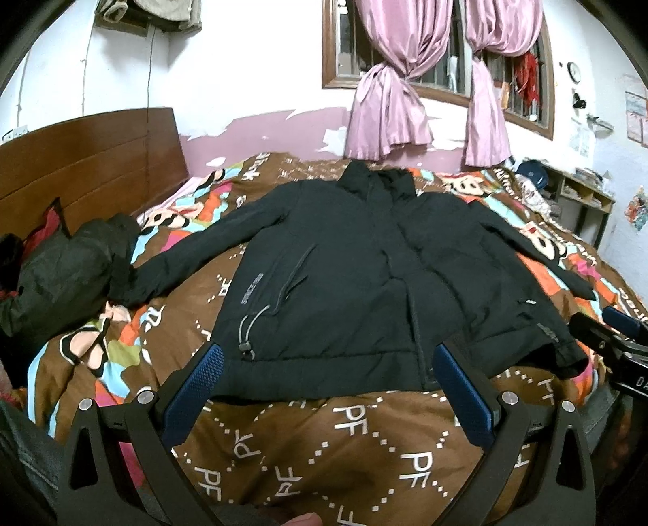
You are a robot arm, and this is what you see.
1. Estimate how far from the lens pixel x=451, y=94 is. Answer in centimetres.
approx. 104.5 centimetres
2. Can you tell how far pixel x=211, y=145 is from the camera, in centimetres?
approx. 121.9 centimetres
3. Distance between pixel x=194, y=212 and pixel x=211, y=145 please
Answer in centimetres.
approx. 78.2 centimetres
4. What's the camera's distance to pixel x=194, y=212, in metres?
approx. 0.719 metres
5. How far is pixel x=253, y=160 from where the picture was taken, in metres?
approx. 1.037 metres
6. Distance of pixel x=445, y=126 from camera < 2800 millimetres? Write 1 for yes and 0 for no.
1
